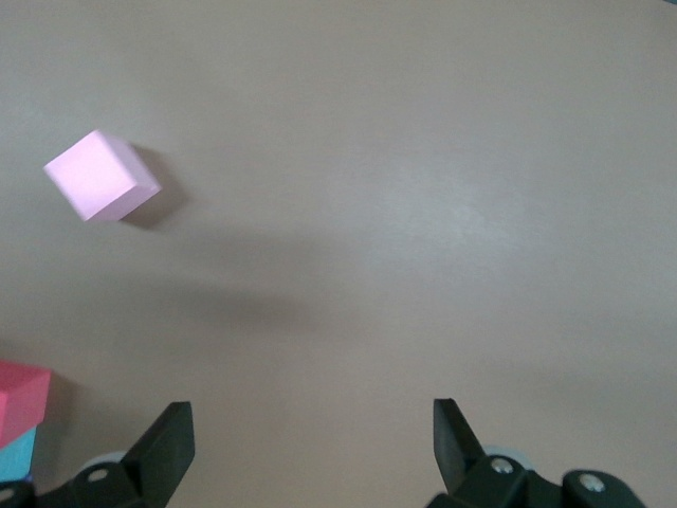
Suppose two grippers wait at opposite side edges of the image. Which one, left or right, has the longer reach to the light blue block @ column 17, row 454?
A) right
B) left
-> A)
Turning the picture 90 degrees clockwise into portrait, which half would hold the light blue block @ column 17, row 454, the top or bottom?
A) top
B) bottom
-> A)
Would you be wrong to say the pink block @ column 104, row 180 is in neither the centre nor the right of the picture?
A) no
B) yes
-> A)
